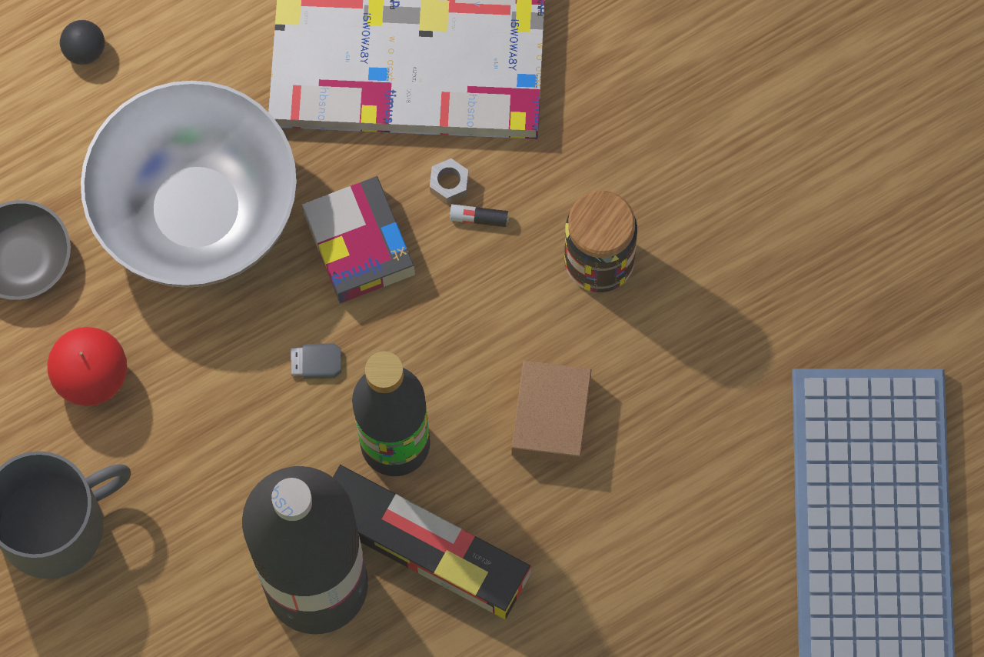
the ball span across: 0.04 metres.
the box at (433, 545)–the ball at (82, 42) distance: 0.55 metres.
